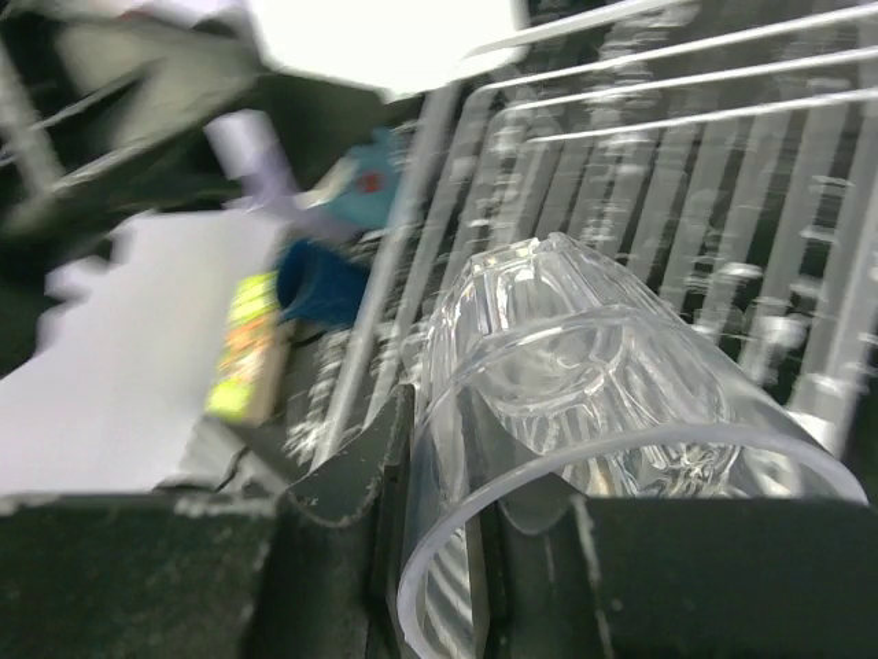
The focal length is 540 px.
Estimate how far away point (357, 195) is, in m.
0.537
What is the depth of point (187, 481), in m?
0.778
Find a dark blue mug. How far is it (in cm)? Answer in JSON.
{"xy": [318, 287], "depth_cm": 56.3}
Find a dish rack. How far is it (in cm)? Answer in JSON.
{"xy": [703, 147], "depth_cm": 38.7}
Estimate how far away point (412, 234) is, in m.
0.590
